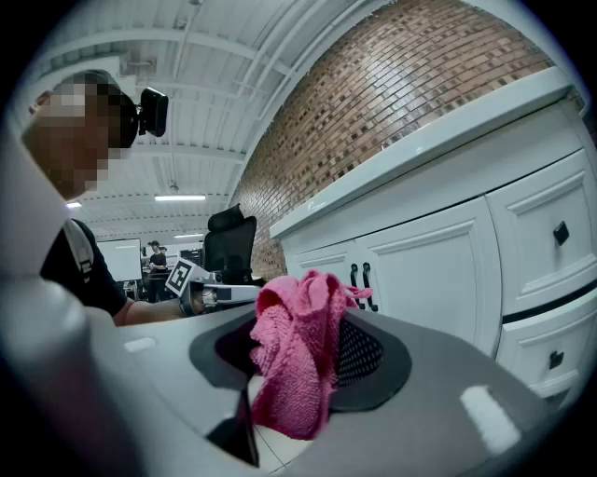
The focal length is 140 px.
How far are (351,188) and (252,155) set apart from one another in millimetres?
2443

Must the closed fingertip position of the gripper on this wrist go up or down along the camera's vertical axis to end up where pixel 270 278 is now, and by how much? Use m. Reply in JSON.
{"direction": "down", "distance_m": 0.523}

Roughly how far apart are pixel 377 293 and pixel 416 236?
0.163 m

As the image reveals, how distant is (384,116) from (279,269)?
5.488 ft

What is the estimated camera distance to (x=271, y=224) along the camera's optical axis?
5.612 ft

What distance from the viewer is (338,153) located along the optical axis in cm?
88.1

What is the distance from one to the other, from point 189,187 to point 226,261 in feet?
11.094

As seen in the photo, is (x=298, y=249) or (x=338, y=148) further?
(x=338, y=148)

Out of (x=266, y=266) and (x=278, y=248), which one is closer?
(x=278, y=248)

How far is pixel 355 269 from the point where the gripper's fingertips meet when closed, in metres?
0.289

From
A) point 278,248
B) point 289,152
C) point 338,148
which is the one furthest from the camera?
point 278,248

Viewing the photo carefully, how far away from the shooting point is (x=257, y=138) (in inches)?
75.89

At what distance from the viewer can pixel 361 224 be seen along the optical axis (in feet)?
1.089

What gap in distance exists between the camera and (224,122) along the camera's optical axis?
5.705ft

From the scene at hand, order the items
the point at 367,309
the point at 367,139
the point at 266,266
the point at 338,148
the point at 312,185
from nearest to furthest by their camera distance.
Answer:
the point at 367,309, the point at 367,139, the point at 338,148, the point at 312,185, the point at 266,266

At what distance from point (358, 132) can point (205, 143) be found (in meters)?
2.655

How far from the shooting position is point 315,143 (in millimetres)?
1036

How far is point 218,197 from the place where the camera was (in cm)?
364.7

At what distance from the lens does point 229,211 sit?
1050 millimetres

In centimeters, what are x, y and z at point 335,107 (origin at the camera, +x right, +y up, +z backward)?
(27.0, 97.0, -83.1)

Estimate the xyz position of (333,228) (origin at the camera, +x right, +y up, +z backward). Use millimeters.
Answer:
(98, 20, -401)

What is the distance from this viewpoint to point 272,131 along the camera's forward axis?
1.585m

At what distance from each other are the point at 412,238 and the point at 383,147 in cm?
67.7

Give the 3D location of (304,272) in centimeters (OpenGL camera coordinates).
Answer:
(1.8, -13.9, -51.6)

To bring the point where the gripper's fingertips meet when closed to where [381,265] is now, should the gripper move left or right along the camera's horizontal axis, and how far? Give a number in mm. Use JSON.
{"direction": "right", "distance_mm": 197}

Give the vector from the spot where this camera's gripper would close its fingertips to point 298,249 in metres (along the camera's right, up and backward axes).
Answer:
(0.001, 0.000, -0.431)
